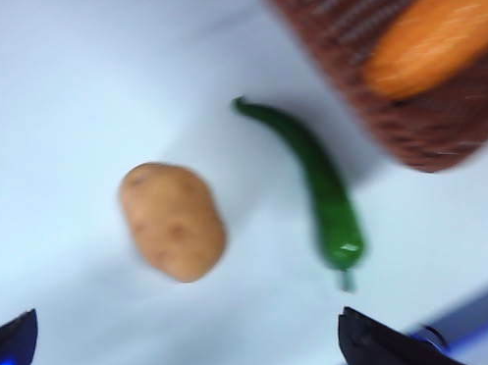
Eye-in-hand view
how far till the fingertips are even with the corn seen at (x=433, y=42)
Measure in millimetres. About 161 millimetres.
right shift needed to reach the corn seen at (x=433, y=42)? yes
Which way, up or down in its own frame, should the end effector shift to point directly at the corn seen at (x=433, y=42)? Up.
